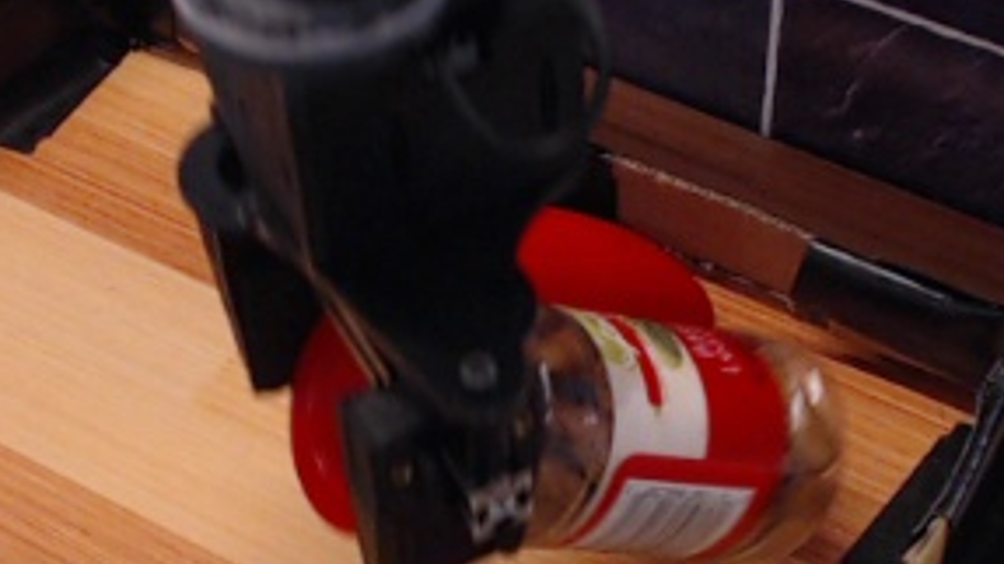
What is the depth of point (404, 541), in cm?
32.9
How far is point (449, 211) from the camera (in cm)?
31.8
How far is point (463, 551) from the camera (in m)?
0.353
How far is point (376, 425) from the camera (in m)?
0.314
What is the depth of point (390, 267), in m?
0.314
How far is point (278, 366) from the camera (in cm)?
38.2
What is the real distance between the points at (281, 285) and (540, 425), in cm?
6.7
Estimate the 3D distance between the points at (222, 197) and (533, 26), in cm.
7.5
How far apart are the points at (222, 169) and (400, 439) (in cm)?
6.6
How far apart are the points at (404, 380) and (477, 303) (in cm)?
2.2
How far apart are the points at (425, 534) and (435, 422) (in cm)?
3.8
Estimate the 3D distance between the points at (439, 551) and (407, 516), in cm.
2.8
